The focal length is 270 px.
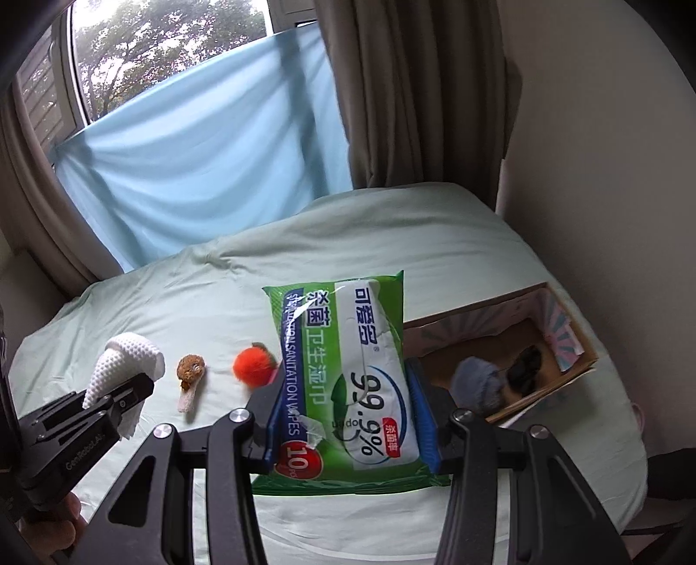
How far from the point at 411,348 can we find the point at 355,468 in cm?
34.5

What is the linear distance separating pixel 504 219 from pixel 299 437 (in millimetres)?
1022

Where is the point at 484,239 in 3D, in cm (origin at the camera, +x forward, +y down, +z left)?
(59.8, -14.5, -34.2)

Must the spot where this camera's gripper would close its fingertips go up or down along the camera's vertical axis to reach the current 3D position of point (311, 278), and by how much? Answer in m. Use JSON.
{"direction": "up", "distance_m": 0.080}

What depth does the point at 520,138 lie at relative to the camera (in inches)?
23.74

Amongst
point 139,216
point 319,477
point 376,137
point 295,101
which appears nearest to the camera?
point 319,477

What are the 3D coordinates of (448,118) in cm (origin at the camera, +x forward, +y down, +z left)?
(69.2, -58.9, -33.0)

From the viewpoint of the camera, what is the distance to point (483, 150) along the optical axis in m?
0.752

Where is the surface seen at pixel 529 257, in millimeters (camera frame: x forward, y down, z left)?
(539, -97, -440)

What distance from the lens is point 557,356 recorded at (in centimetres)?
35.6

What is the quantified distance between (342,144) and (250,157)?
0.341 m

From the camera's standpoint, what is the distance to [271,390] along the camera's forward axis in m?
0.089

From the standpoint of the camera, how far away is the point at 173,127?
667 mm

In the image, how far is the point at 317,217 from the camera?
0.696m

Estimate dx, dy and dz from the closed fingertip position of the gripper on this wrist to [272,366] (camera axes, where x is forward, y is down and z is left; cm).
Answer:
(30.4, 8.1, 13.1)

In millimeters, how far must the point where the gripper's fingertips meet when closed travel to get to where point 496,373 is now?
296

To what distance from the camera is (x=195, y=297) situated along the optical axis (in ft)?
2.087

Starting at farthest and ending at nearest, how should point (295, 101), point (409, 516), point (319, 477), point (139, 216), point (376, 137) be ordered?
point (139, 216) > point (295, 101) > point (376, 137) > point (409, 516) > point (319, 477)

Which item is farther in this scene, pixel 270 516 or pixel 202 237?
pixel 202 237

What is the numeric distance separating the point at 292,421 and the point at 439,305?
46.5 centimetres

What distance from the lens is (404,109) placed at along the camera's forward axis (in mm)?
635

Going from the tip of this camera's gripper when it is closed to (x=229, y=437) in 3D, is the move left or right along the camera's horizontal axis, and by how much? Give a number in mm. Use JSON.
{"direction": "left", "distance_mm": 35}

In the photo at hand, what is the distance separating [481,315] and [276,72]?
0.934 metres

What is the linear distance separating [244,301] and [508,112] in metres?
0.962

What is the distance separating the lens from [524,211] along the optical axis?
72.0 centimetres

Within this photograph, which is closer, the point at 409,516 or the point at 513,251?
the point at 409,516

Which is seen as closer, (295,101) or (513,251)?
(513,251)
